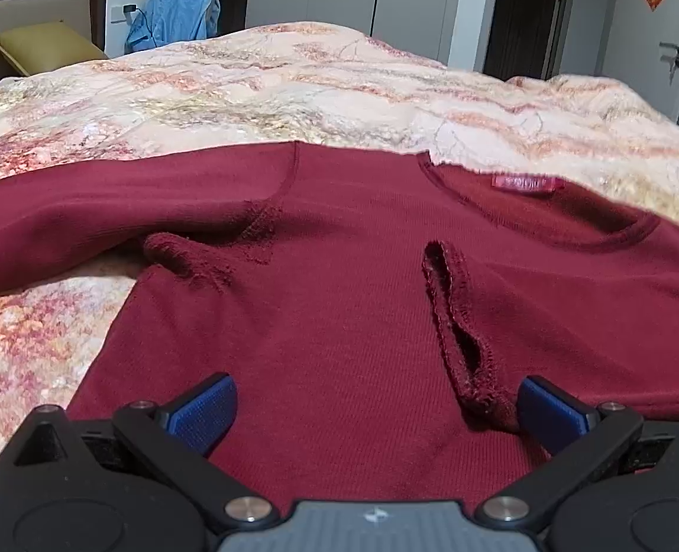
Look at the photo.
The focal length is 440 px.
If you measured from the camera, would the spot at <149, 306> or the spot at <517, 188> be closer? Tell me briefly.
The nearer one is the spot at <149, 306>.
Estimate depth: the red shirt @ <373, 291>. (in cm) Roughly is fine. Tell me briefly.
The camera is 18 centimeters from the red shirt @ <373, 291>.
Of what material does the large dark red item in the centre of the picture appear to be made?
Knitted fabric
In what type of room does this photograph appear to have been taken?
A bedroom
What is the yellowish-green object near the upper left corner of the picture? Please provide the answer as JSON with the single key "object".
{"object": "cushion"}
